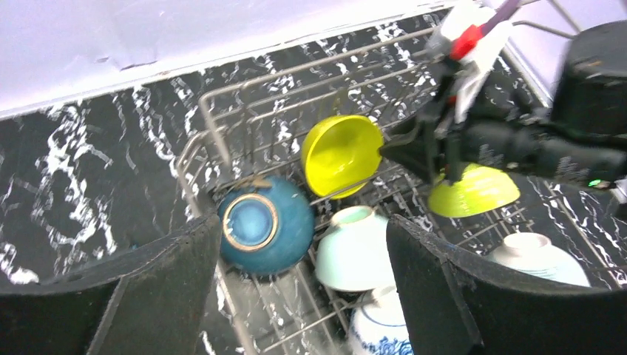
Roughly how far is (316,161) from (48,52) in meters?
0.39

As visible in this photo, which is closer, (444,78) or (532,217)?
(444,78)

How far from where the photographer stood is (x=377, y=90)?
59.0 cm

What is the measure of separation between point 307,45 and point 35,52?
1.351ft

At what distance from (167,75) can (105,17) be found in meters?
0.12

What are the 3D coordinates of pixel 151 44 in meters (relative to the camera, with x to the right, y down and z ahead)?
(-0.239, -0.209, 0.484)

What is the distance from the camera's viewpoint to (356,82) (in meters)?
0.59

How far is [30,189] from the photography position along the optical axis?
16.67 inches

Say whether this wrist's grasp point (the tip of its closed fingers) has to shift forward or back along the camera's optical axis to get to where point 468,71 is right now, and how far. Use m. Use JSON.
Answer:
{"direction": "forward", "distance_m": 0.086}

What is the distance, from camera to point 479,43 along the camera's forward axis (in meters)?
0.23

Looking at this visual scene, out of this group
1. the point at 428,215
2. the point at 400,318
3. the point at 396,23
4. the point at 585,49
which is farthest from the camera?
the point at 396,23

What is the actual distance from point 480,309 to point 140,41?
1.797 ft

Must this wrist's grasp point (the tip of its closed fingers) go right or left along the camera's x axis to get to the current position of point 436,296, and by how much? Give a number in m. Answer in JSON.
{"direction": "right", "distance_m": 0.040}

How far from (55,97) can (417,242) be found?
1.888ft

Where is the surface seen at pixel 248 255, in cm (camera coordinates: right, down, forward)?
(-6.3, 7.9, 33.9)

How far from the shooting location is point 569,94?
20.5 cm

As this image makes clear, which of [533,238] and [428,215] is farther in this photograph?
[428,215]

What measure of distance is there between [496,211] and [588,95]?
0.39m

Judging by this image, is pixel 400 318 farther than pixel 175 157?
No

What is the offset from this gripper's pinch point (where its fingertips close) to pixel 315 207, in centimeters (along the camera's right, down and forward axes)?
(1.4, 2.3, 33.4)

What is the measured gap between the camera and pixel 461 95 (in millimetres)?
253

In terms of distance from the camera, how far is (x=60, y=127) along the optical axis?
1.513ft

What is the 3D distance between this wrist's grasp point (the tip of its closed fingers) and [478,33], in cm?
18.9

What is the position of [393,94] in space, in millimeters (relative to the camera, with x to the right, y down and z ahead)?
(160, -160, 593)

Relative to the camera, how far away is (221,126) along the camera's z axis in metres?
0.51

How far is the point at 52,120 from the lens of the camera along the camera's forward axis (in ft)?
1.52

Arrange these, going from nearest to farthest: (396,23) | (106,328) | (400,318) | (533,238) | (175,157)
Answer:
(106,328) < (400,318) < (533,238) < (175,157) < (396,23)
